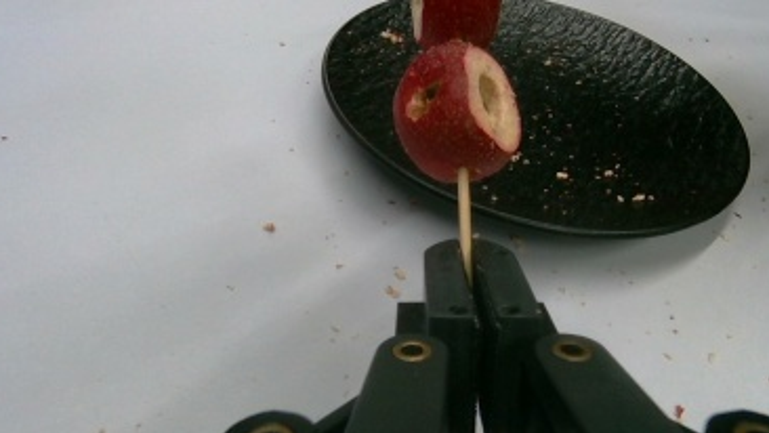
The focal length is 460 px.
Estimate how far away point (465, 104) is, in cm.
8.9
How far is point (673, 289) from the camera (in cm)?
18.0
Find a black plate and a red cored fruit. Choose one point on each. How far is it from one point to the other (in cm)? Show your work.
Black plate: pixel (629, 169), depth ~ 20.9 cm
Red cored fruit: pixel (456, 114), depth ~ 9.0 cm
Difference across the image ~ 9.0 cm
Depth difference = 20.9 - 9.0 = 11.9 cm
Total distance = sqrt(difference across the image**2 + depth difference**2) = sqrt(9.0**2 + 11.9**2) = 14.9 cm
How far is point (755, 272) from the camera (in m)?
0.192
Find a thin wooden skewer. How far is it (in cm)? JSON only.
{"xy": [465, 240], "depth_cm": 10.1}
